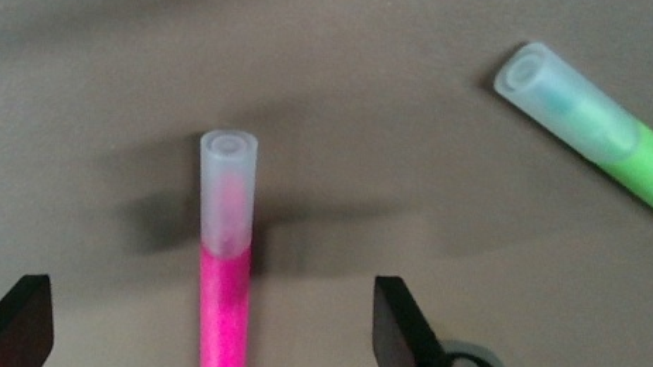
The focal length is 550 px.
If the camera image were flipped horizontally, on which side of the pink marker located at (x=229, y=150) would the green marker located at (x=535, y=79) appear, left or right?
left

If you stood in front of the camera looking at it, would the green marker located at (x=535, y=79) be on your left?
yes

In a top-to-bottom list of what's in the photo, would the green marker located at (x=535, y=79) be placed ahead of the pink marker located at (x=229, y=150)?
yes

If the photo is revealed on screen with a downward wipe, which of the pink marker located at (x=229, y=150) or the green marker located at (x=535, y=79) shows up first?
the green marker

